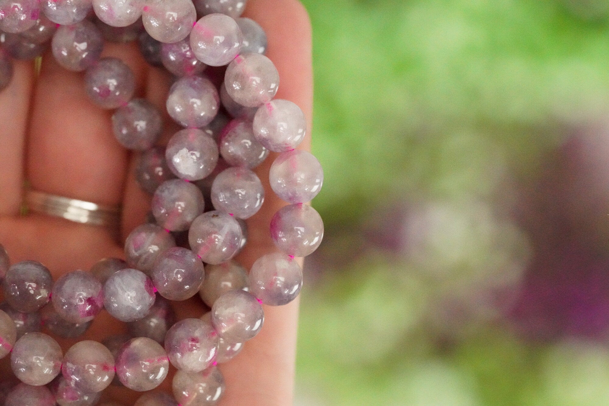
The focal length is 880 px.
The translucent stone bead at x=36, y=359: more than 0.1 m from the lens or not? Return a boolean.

True

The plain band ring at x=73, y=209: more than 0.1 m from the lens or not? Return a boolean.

True

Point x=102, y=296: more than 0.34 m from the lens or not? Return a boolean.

False

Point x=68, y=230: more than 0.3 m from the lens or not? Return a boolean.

False

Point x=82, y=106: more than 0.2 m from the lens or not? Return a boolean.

False

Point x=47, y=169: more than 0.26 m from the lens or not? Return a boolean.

False

